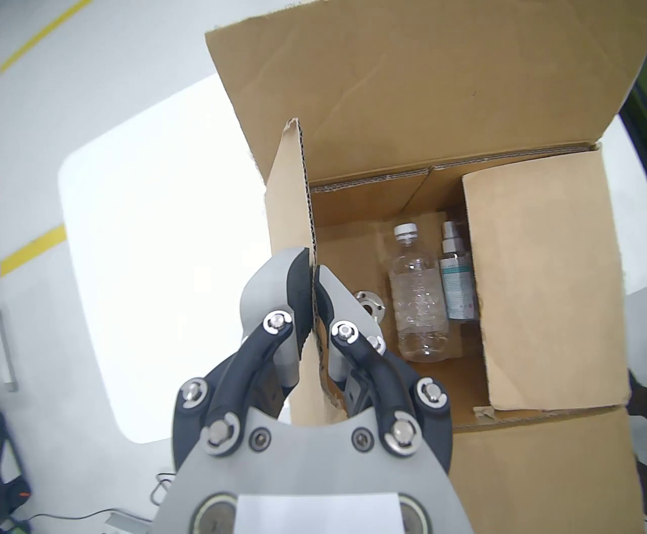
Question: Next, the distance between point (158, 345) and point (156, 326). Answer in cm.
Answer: 3.1 cm

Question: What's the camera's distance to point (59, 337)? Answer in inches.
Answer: 16.8 in

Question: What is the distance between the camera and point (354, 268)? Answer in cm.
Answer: 33.0 cm

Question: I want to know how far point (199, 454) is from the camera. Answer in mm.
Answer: 56 mm

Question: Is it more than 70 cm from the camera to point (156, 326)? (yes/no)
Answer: No

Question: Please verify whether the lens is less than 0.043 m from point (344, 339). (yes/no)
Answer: No

